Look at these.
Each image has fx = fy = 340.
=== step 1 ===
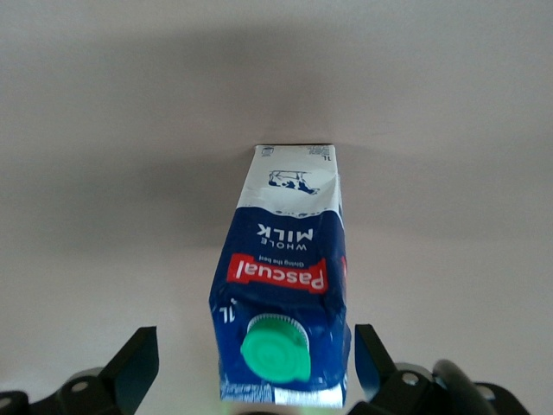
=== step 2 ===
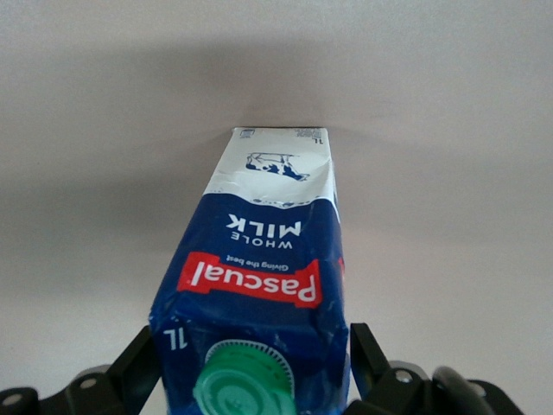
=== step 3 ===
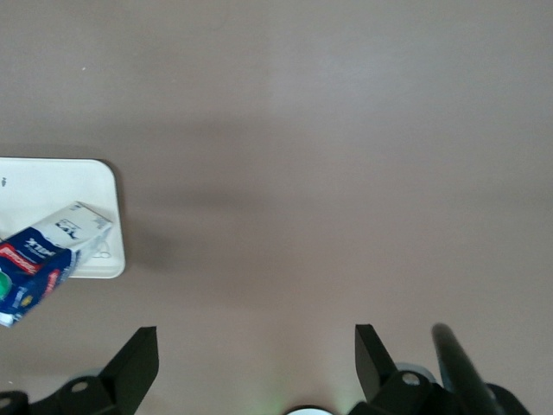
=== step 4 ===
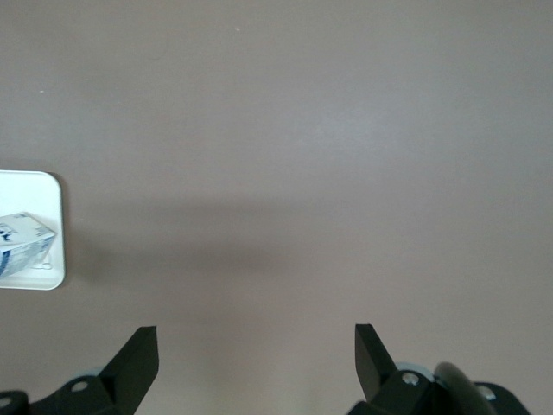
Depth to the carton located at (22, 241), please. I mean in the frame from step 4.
About 54.1cm.

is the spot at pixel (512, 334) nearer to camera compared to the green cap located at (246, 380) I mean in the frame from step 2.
No.

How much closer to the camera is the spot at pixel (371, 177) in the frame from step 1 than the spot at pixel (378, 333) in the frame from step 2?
5.0cm.

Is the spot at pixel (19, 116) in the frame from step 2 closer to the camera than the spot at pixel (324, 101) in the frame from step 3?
Yes.

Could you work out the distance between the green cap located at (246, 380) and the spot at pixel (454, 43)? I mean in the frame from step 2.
About 25.4cm.

